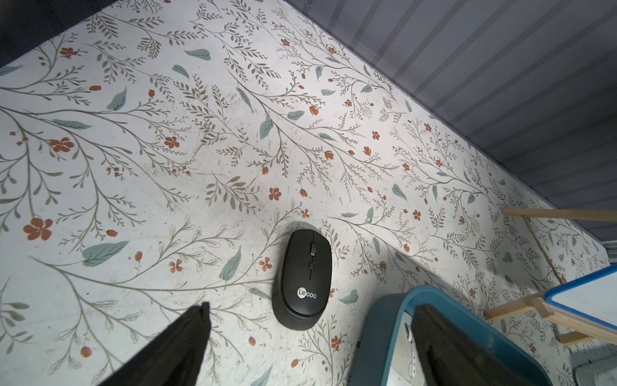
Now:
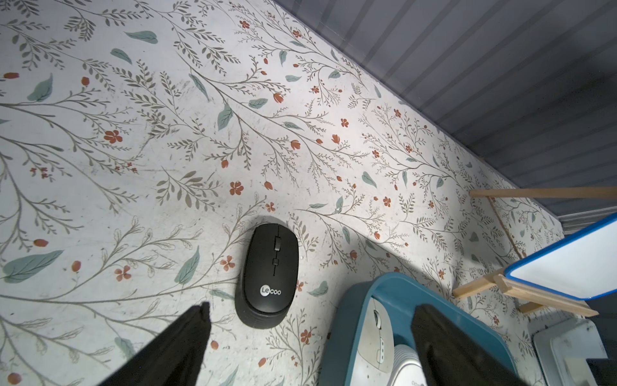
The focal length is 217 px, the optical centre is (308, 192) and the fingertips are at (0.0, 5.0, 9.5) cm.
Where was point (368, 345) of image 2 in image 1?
[399, 357]
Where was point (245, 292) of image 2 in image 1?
[283, 293]
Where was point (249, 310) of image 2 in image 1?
[286, 310]
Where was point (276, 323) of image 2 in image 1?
[309, 326]
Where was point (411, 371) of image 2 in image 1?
out of view
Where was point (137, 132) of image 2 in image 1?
[191, 138]
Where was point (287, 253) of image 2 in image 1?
[322, 259]
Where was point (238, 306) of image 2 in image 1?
[275, 306]
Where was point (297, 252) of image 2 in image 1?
[330, 258]
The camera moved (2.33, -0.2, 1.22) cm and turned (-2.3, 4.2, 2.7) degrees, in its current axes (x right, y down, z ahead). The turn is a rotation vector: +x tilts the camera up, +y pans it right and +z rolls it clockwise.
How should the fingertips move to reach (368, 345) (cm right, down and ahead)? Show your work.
In image 1: (399, 357)
Lens distortion: small
Corrected for the turn = (399, 357) rotated by (2.3, -4.2, -2.7) degrees = (386, 336)
Parallax in x = 386 - 368 = 18 px
Pixels from centre = 386 - 308 = 78 px
Depth = (focal length * move right - pixels from centre * move ahead) / parallax = (217 * 2.33 - 78 * 1.22) / 18 = (505.61 - 95.16) / 18 = 410.45 / 18 = 22.8 cm
Right of the camera: about 6.3 cm
Down from the camera: about 15.1 cm
Offset = (right, down, depth) - fingertips = (6.3, 15.1, 22.8) - (0.0, 5.0, 9.5) = (6.3, 10.1, 13.3) cm
Would closing now pinch that exact spot? no
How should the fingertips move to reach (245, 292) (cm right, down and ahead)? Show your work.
In image 1: (283, 293)
Lens distortion: small
Corrected for the turn = (283, 293) rotated by (2.3, -4.2, -2.7) degrees = (272, 285)
Parallax in x = 272 - 245 = 27 px
Pixels from centre = 272 - 308 = -36 px
Depth = (focal length * move right - pixels from centre * move ahead) / parallax = (217 * 2.33 - (-36) * 1.22) / 27 = (505.61 - (-43.92)) / 27 = 549.53 / 27 = 20.4 cm
Right of the camera: about -5.9 cm
Down from the camera: about 8.8 cm
Offset = (right, down, depth) - fingertips = (-5.9, 8.8, 20.4) - (0.0, 5.0, 9.5) = (-5.9, 3.8, 10.9) cm
Would closing now pinch that exact spot? no
